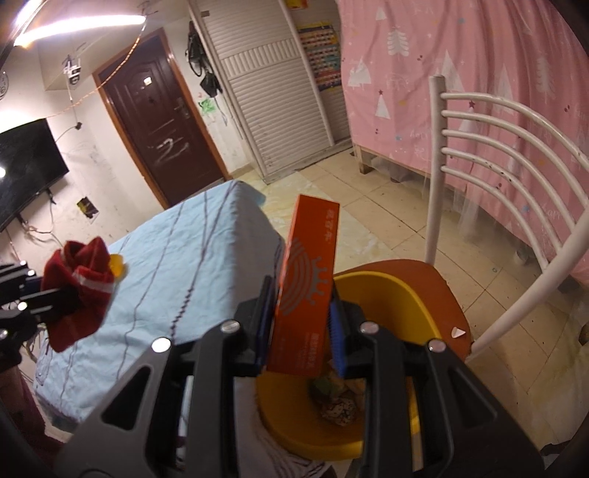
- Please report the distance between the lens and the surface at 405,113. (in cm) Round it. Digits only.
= 100
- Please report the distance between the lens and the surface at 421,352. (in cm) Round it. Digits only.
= 7
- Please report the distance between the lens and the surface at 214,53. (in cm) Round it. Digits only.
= 128
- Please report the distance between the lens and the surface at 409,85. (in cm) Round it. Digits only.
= 89
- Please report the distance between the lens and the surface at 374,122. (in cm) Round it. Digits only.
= 124
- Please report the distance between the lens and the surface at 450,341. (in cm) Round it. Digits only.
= 34
